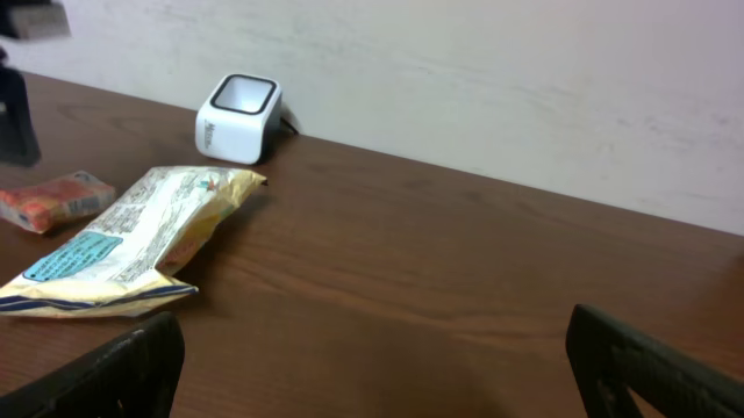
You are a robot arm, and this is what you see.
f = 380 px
1. How far does the arm still need to advance before the fingertips are even with the pale yellow snack bag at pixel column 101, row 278?
132 millimetres
2. Is the small white scanner positioned to the left or right of the gripper in this frame?
left
